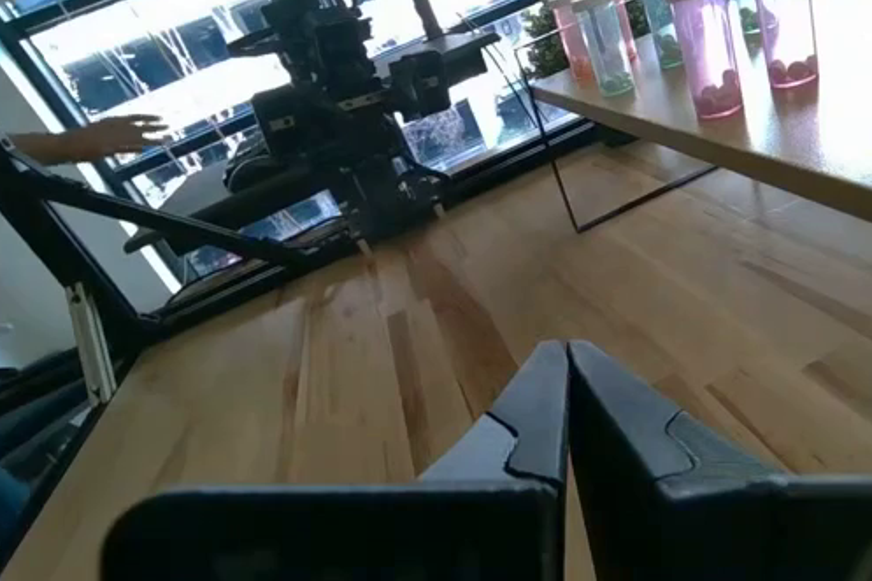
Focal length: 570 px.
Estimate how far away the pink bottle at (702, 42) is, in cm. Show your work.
True size ≈ 2.2 cm
Opposite edges: (681, 45), (731, 39)
Apparent size = sqrt((731 - 681)^2 + (45 - 39)^2) = 50 px
Depth = focal length * true size / apparent size = 570 * 2.2 / 50 = 25.1 cm
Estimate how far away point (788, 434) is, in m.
0.28
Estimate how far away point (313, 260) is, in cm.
72.4
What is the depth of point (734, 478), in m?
0.06
